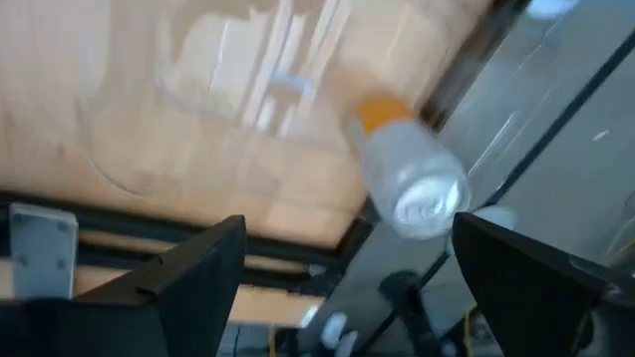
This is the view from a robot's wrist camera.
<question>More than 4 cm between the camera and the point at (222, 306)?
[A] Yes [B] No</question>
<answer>A</answer>
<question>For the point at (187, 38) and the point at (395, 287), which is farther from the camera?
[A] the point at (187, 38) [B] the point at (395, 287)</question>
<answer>B</answer>
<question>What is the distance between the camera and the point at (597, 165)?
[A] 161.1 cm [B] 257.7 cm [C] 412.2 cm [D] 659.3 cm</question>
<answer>A</answer>
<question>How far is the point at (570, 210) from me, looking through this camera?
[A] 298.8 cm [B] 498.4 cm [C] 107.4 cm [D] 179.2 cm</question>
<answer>D</answer>
